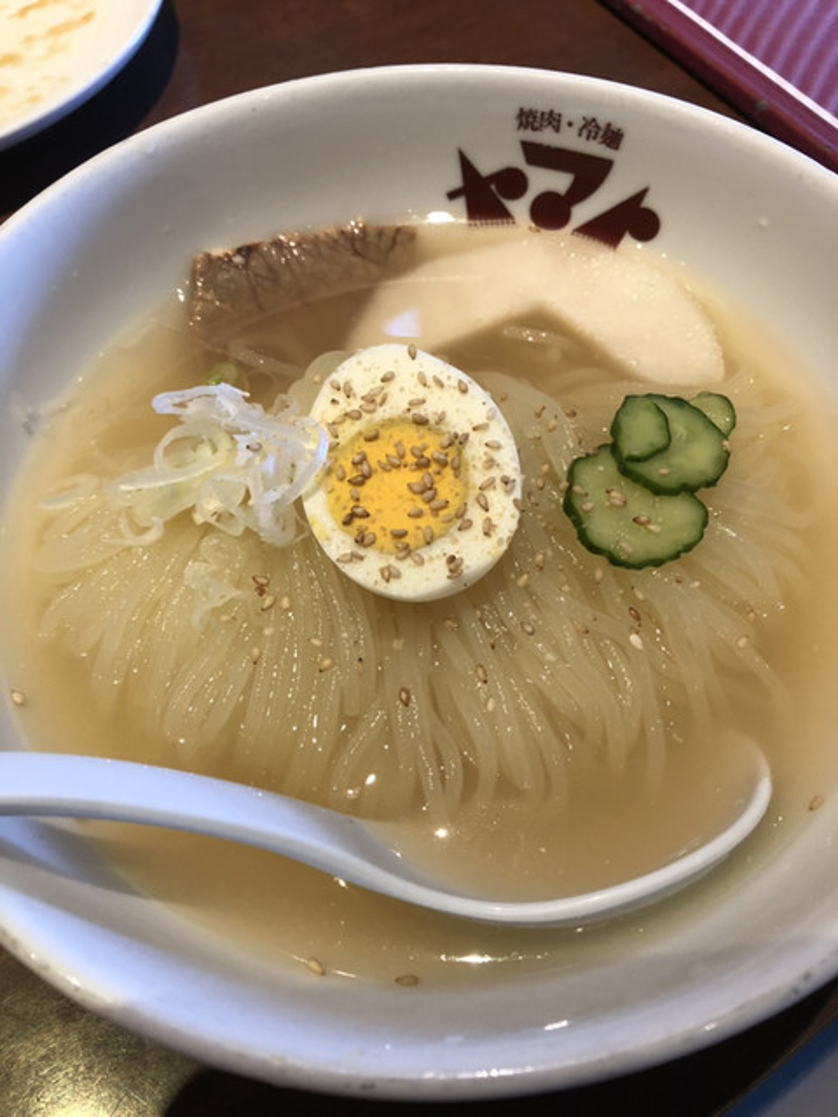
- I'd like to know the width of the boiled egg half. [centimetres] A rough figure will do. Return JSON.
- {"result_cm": 5}
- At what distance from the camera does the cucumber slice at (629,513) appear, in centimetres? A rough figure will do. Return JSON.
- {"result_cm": 25}
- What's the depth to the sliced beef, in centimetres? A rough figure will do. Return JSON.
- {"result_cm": 31}
